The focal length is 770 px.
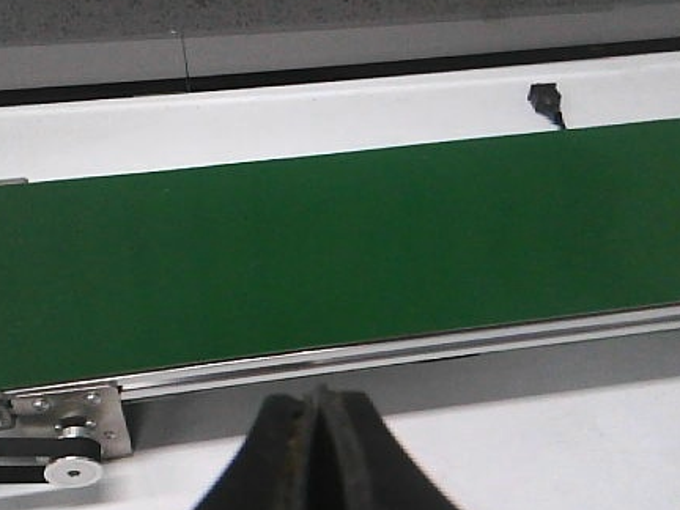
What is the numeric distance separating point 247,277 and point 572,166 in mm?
215

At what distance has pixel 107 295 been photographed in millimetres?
403

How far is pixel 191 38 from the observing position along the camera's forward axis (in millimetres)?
610

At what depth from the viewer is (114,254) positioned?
423 millimetres

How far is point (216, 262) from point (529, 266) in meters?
0.17

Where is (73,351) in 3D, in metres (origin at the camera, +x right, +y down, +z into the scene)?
(-0.132, 0.048, 0.377)

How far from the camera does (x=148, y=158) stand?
1.923 ft

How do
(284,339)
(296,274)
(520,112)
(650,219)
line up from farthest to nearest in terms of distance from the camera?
1. (520,112)
2. (650,219)
3. (296,274)
4. (284,339)

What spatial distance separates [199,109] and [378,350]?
32.2 cm

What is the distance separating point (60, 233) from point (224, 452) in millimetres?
154

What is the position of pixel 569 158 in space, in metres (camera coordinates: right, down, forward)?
(0.142, -0.060, 0.488)

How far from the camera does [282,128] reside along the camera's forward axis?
614mm

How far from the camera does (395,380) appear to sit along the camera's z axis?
1.495 feet

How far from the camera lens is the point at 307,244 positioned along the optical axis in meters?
0.43

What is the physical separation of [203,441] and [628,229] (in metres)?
0.27

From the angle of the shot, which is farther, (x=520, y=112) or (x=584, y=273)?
(x=520, y=112)

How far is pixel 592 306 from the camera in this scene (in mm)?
407

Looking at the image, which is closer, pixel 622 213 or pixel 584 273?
pixel 584 273

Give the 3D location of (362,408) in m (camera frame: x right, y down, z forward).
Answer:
(0.003, 0.022, 0.111)

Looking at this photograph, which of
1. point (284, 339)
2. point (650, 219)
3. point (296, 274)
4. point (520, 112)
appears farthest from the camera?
point (520, 112)

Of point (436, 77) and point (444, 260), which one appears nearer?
point (444, 260)

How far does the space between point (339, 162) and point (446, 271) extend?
107 mm

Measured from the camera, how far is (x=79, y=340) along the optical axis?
382mm
